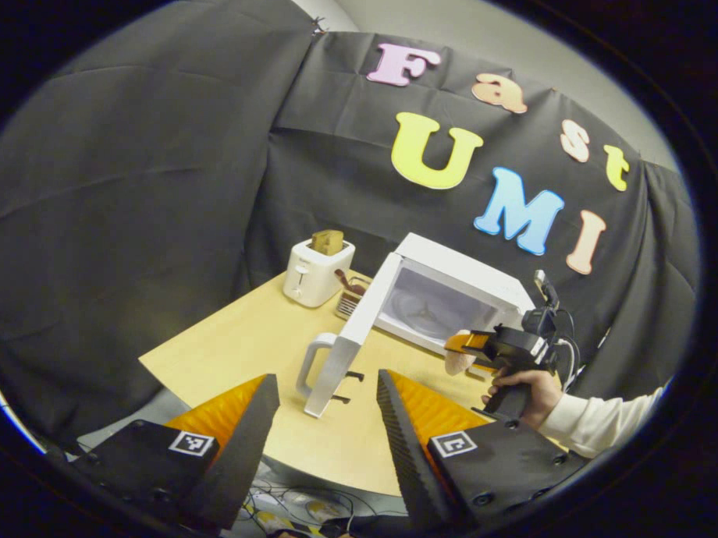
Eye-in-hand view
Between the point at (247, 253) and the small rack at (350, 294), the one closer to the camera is the small rack at (350, 294).
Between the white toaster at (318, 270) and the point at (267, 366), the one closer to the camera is the point at (267, 366).
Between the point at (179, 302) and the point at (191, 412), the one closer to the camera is the point at (191, 412).
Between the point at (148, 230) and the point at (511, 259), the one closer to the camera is the point at (148, 230).
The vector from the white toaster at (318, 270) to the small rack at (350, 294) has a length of 0.115 m.
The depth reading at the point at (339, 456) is 0.315 m.
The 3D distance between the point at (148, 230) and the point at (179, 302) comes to 0.357 m.
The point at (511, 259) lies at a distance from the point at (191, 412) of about 1.168 m.
